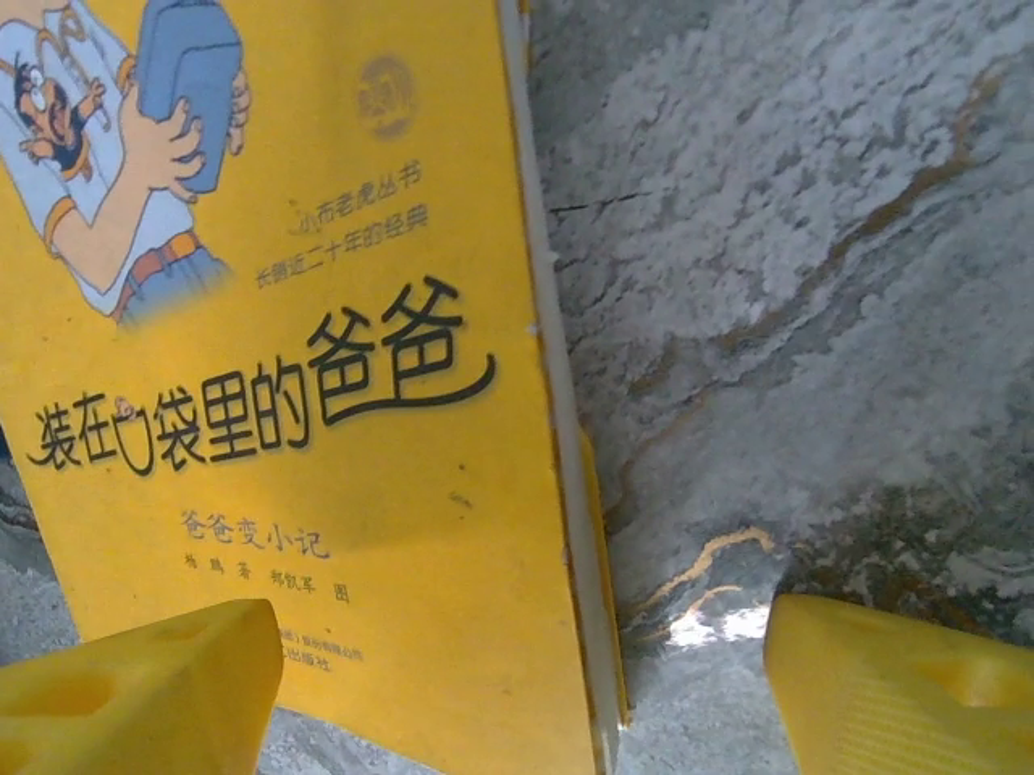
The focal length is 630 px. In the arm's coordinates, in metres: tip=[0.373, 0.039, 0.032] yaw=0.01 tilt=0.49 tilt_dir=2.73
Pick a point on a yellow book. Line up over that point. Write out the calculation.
Yellow book: at (285, 378)
Spot straight below the gripper: (526, 626)
Gap right in the image ≈ -0.043 m
Gap up in the image ≈ 0.033 m
Image right, in the arm's axes = (cos(yaw), sin(yaw)) = (cos(0.01), sin(0.01)) = (1.000, 0.010)
Image up, in the arm's axes = (-sin(yaw), cos(yaw)) = (-0.010, 1.000)
Move = gap right · image right + gap up · image up = -0.043 · (1.000, 0.010) + 0.033 · (-0.010, 1.000) = (-0.043, 0.033) m
New position = tip + move = (0.373, 0.039) + (-0.043, 0.033) = (0.330, 0.072) m
Distance to move = √((-0.043)² + 0.033²) = 0.054 m
Lined up already (within 0.02 m)? 0.054 ≥ 0.02, so no
